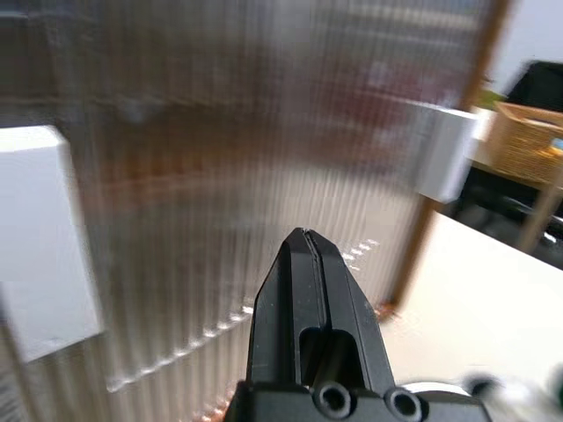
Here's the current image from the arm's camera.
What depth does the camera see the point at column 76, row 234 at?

0.075 metres

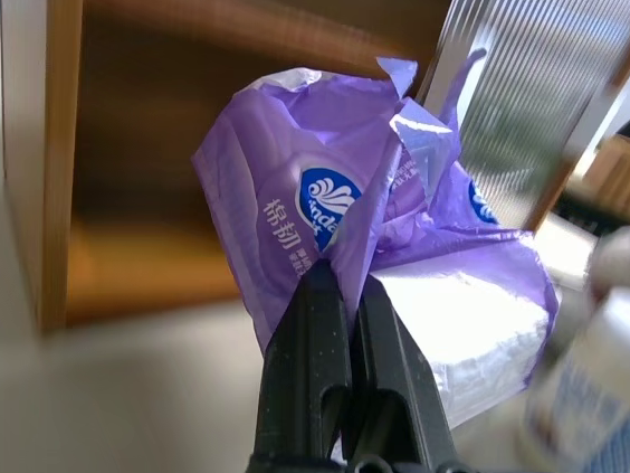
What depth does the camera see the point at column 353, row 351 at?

0.078 metres

